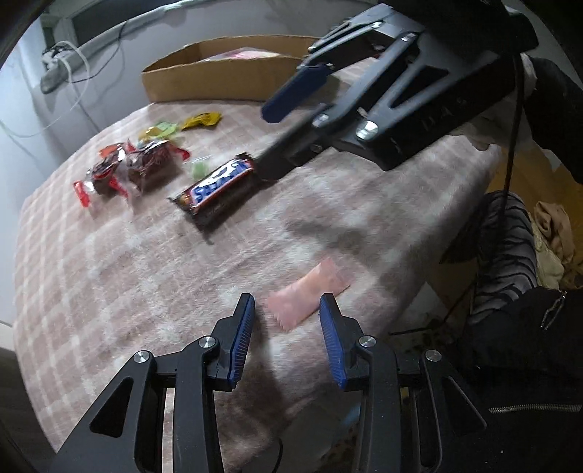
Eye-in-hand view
<question>Find out if the spot at pixel (117, 312) is farther than 300 millimetres from the camera
Return a boolean.</question>
<answer>False</answer>
<question>How far from the spot at pixel (400, 277) is the spot at pixel (208, 248)? No need to be exact.</question>
<answer>127 millimetres.</answer>
<question>I need the actual distance from the spot at pixel (362, 328) to the spot at pixel (117, 312), not the on-screen one. No need to be exact.</question>
<answer>161 millimetres.</answer>
